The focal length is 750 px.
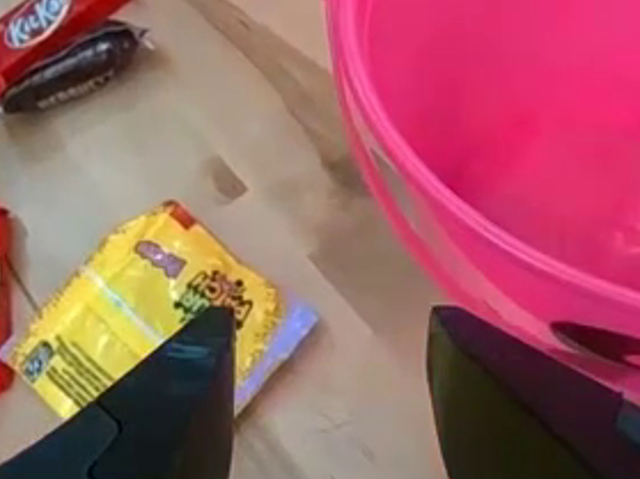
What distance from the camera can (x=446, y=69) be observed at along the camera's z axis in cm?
22.1

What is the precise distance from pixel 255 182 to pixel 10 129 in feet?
0.358

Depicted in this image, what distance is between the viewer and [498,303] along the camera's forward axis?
0.467 ft

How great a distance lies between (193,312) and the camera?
24.2 centimetres

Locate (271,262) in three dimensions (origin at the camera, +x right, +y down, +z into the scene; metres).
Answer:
(-0.017, 0.008, 0.259)

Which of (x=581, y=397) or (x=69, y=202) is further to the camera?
(x=69, y=202)

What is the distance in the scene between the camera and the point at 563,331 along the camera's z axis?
0.137m

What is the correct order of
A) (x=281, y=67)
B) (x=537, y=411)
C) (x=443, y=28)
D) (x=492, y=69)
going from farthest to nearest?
(x=281, y=67) → (x=492, y=69) → (x=443, y=28) → (x=537, y=411)

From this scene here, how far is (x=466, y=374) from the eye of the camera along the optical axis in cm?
9.2

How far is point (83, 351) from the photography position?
0.245 metres

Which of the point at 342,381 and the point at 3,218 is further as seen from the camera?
the point at 3,218

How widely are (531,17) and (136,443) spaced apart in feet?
0.663

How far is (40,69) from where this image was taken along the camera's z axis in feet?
0.936

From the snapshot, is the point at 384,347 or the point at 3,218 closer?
the point at 384,347

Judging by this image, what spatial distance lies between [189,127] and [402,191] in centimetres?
16.4

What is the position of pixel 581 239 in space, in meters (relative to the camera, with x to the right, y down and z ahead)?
(0.083, 0.000, 0.243)

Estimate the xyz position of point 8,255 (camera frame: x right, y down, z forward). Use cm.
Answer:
(-11.5, 0.6, 26.9)

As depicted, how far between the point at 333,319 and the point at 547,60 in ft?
0.357

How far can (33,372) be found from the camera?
249mm

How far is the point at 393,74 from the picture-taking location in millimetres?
189

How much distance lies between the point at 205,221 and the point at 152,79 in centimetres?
7.2

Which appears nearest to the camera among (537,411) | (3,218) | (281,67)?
(537,411)

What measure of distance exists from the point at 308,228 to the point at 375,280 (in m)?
0.031
